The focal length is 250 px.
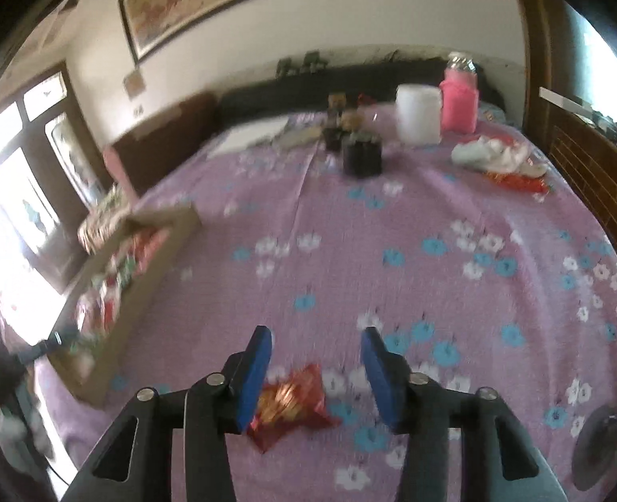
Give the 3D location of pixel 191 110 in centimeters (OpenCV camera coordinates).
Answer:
(-82.7, -100.7, 140.1)

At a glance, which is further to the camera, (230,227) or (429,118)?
(429,118)

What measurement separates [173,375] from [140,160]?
4.696 ft

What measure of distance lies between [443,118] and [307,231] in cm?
41.7

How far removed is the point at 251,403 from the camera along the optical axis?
7.5 centimetres

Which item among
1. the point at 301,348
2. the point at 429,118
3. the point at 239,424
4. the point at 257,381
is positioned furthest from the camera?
the point at 429,118

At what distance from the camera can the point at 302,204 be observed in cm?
31.2

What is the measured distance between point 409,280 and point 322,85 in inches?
57.57

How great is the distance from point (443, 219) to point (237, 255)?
0.770 feet

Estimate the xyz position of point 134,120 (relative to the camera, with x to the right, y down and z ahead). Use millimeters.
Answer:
(-1877, -1450, 1887)

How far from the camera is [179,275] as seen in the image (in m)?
0.270

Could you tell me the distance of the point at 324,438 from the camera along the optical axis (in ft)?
0.417

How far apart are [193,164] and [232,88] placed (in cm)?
147.0

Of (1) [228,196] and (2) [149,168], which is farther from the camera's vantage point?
(2) [149,168]

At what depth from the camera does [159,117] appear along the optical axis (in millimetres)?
1182

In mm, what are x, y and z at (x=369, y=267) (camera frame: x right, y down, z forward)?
(56, 14, 221)

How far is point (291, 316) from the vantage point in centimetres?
20.2

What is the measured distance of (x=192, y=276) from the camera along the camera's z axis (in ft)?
0.867

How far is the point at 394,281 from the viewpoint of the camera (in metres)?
0.204

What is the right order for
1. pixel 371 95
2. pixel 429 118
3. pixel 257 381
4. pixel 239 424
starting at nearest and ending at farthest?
pixel 239 424, pixel 257 381, pixel 429 118, pixel 371 95

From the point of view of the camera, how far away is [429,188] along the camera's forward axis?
0.921ft

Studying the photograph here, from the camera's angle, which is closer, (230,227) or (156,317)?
(156,317)

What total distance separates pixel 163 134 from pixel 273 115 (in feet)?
2.326
